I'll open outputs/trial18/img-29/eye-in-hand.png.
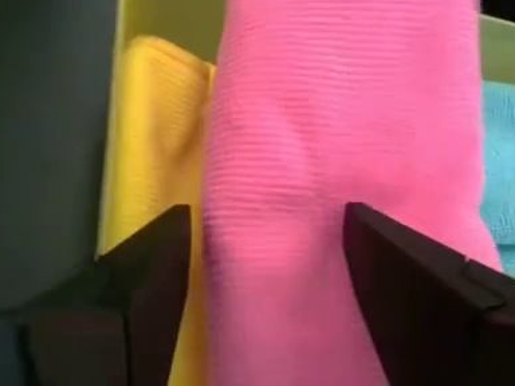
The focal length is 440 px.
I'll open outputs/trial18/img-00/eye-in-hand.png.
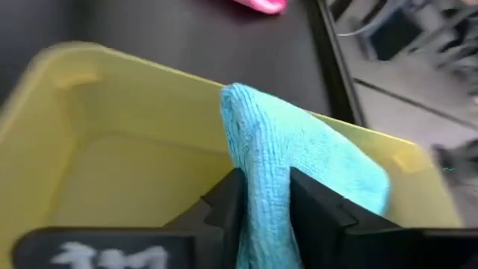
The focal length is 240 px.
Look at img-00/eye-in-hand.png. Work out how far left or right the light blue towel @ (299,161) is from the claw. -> My estimate is 0.6 inches to the right.
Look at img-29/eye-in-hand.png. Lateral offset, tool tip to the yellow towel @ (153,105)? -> Estimate: 1.3 inches to the left.
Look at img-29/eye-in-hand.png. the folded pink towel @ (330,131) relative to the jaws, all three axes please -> Approximately 0.7 inches to the right, 0.8 inches up and 0.4 inches forward.
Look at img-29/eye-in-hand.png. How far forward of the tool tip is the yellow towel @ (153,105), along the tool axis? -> The yellow towel @ (153,105): 1.2 inches.
